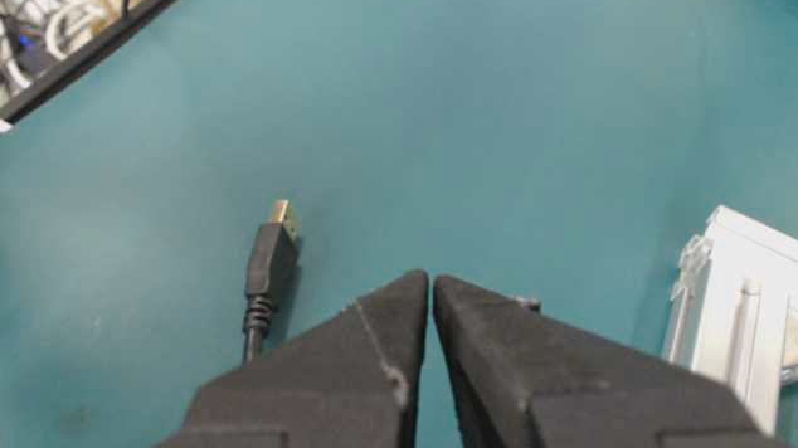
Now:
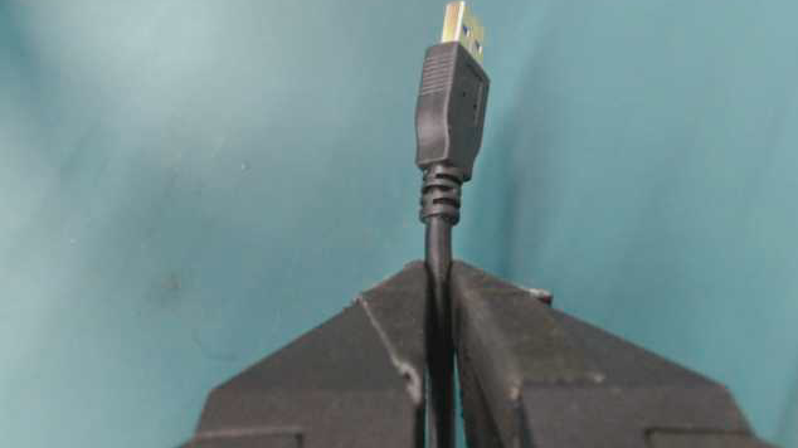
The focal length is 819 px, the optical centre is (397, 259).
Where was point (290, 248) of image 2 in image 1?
[181, 396]
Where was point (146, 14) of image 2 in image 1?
[88, 221]
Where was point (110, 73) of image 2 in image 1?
[52, 258]
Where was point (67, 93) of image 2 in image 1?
[14, 270]
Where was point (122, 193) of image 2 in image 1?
[47, 345]
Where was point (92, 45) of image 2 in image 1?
[41, 238]
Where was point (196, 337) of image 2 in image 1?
out of view
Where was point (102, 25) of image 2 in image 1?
[51, 225]
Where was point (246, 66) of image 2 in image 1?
[161, 262]
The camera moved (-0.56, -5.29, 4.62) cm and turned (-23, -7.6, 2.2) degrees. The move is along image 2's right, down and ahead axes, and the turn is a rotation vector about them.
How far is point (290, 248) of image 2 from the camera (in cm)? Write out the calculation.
In image 1: (181, 396)
Lens distortion: small
Without the rotation = (181, 396) rotated by (23, 7.6, -2.2) degrees = (292, 69)
Shift in y = 69 − 248 = -179 px
Pixels from centre = 69 − 259 = -190 px
Depth = (focal length × move down − pixels from centre × move ahead) ÷ shift = (819 × (-5.29) − (-190) × 4.62) ÷ (-179) = (-4332.51 − (-877.8)) ÷ (-179) = -3454.71 ÷ (-179) = 19.3 cm
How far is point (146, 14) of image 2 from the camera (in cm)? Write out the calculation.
In image 1: (88, 221)
Lens distortion: small
Without the rotation = (88, 221) rotated by (23, 7.6, -2.2) degrees = (176, -114)
Shift in y = -114 − 14 = -128 px
Pixels from centre = -114 − 259 = -373 px
Depth = (focal length × move down − pixels from centre × move ahead) ÷ shift = (819 × (-5.29) − (-373) × 4.62) ÷ (-128) = (-4332.51 − (-1723.26)) ÷ (-128) = -2609.25 ÷ (-128) = 20.4 cm
